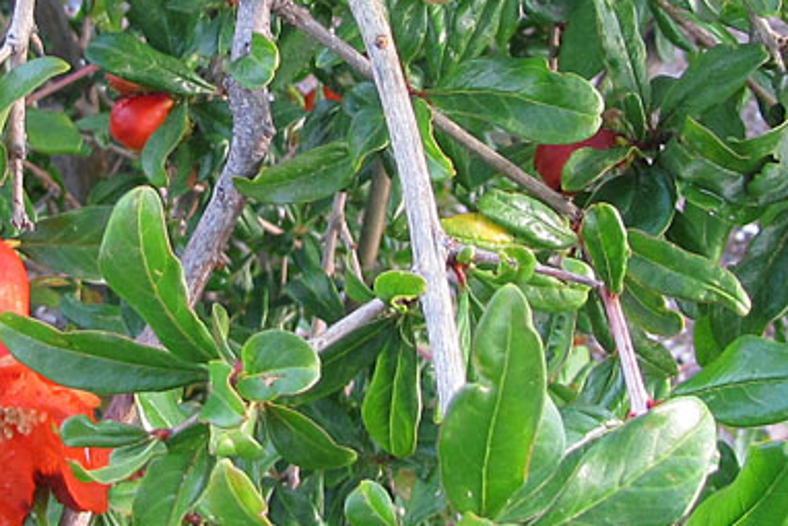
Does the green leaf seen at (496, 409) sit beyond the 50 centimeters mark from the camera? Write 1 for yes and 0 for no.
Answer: 0
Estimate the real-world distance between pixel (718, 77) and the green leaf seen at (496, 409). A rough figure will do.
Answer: Approx. 15 centimeters
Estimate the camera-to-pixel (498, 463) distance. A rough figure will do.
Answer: Approx. 34 centimeters
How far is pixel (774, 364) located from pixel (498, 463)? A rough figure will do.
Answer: Approx. 9 centimeters
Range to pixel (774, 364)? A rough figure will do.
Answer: Approx. 41 centimeters
